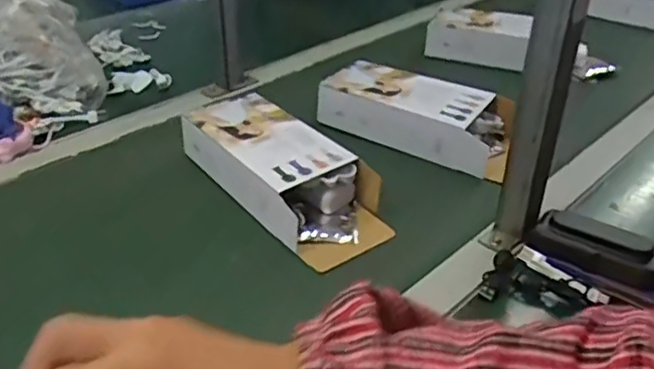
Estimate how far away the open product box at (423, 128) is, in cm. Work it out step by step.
Endpoints: (317, 94), (508, 140)
Actual span ~ 25.0 cm
Apparent span = sqrt((508 - 317)**2 + (140 - 94)**2) = 196 px
Focal length ~ 610 px
Depth = focal length * actual span / apparent span = 610 * 25.0 / 196 = 77.8 cm
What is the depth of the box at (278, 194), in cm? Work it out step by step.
Endpoints: (207, 104), (374, 248)
Actual span ~ 23.4 cm
Apparent span = sqrt((374 - 207)**2 + (248 - 104)**2) = 221 px
Depth = focal length * actual span / apparent span = 610 * 23.4 / 221 = 64.6 cm
